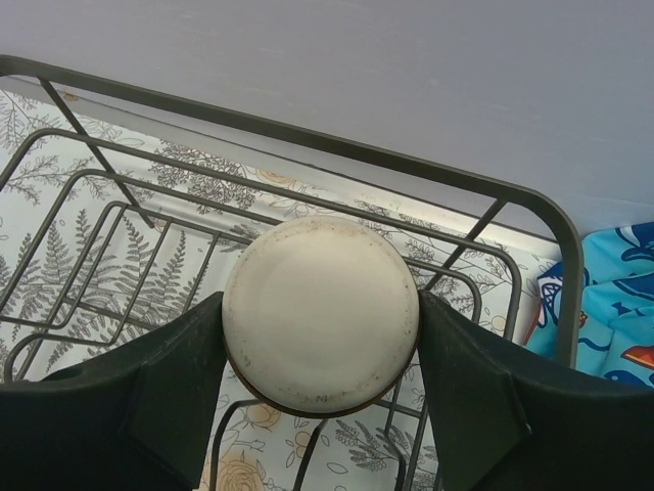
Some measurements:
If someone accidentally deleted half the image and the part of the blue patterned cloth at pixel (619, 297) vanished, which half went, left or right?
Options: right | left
right
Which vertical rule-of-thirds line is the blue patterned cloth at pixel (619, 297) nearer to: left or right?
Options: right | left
right
